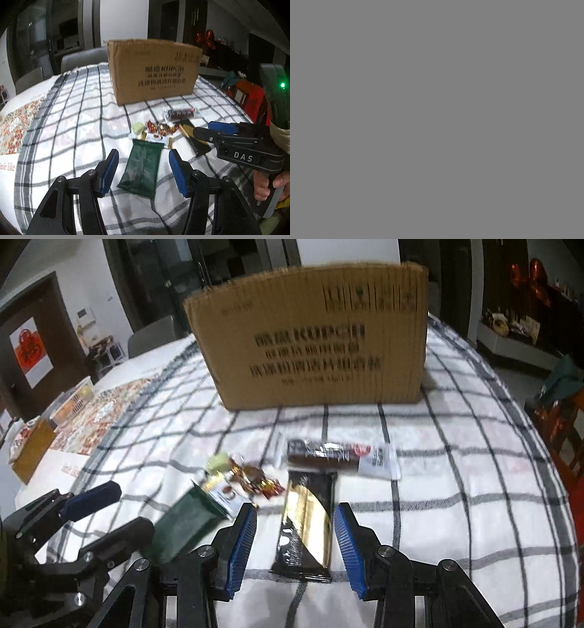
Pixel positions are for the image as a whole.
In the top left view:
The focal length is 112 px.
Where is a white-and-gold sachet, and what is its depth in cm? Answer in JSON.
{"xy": [156, 140], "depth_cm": 18.9}
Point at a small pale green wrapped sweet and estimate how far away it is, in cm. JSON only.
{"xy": [138, 127], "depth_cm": 20.9}
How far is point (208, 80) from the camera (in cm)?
231.0
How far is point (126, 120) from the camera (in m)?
0.23
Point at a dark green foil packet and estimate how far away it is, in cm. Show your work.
Position in the image: (143, 167)
Endpoints: (126, 161), (158, 171)
Size in the image = sqrt((158 - 126)^2 + (171 - 161)^2) = 34 px
Physical size: about 4.8 cm
Distance = focal length * physical size / size in the image = 112 * 4.8 / 34 = 15.8 cm
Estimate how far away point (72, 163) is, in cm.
15.4
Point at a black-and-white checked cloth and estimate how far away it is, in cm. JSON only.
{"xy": [76, 112], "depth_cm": 25.1}
